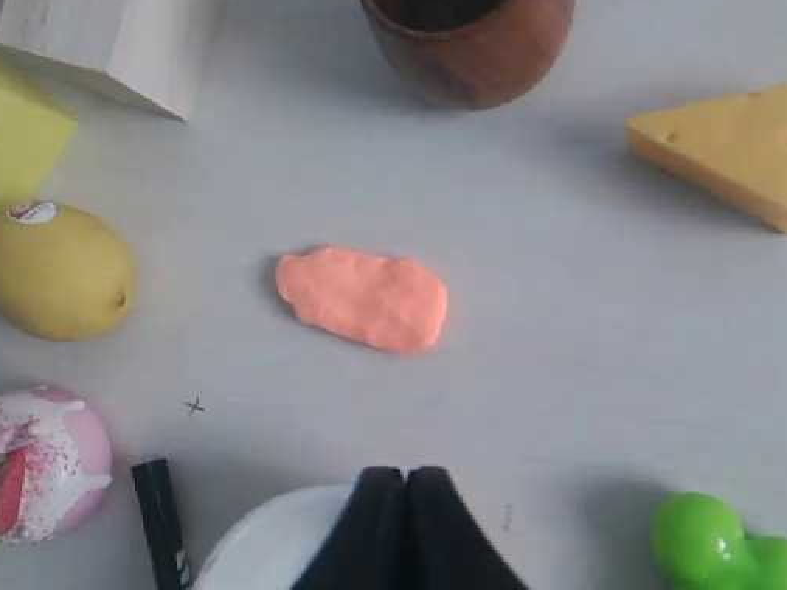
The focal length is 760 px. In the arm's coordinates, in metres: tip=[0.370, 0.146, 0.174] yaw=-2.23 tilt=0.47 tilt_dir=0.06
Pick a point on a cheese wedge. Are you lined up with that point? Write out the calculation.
Cheese wedge: pixel (758, 148)
Where the gripper would land: (546, 392)
Offset right in the image ≈ 0.071 m
Offset up in the image ≈ 0.089 m
Image right, in the arm's axes = (cos(yaw), sin(yaw)) = (cos(-2.23), sin(-2.23)) = (-0.612, -0.790)
Image up, in the arm's axes = (-sin(yaw), cos(yaw)) = (0.790, -0.612)
Move = offset right * image right + offset up * image up = 0.071 * (-0.612, -0.790) + 0.089 * (0.790, -0.612) = (0.027, -0.111) m
Target = tip + move = (0.370, 0.146) + (0.027, -0.111) = (0.397, 0.035) m
Distance to move = sqrt(0.027^2 + (-0.111)^2) = 0.114 m
Lined up (within 0.02 m)? 0.114 >= 0.02, so no
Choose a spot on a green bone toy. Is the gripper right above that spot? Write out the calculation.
Green bone toy: pixel (736, 583)
Where the gripper would land: (546, 392)
Offset right in the image ≈ 0.067 m
Offset up in the image ≈ -0.057 m
Image right, in the arm's axes = (cos(yaw), sin(yaw)) = (cos(-2.23), sin(-2.23)) = (-0.612, -0.790)
Image up, in the arm's axes = (-sin(yaw), cos(yaw)) = (0.790, -0.612)
Move = offset right * image right + offset up * image up = 0.067 * (-0.612, -0.790) + (-0.057) * (0.790, -0.612) = (-0.086, -0.018) m
Target = tip + move = (0.370, 0.146) + (-0.086, -0.018) = (0.284, 0.128) m
Distance to move = sqrt((-0.086)^2 + (-0.018)^2) = 0.088 m
Lined up (within 0.02 m)? 0.088 >= 0.02, so no
